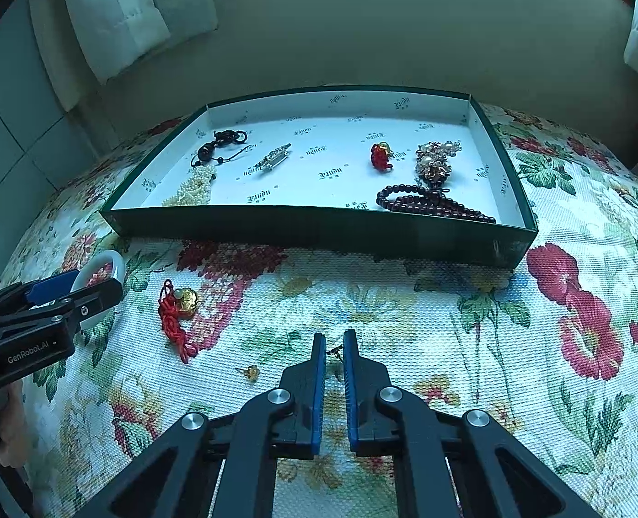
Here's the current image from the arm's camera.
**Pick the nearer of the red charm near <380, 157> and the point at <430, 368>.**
point at <430, 368>

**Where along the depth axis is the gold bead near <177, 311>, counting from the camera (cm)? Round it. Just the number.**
15

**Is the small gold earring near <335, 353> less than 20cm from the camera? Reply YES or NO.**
YES

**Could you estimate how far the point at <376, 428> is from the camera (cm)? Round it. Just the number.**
6

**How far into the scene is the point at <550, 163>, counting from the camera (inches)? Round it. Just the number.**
8

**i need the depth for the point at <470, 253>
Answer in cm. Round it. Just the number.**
14

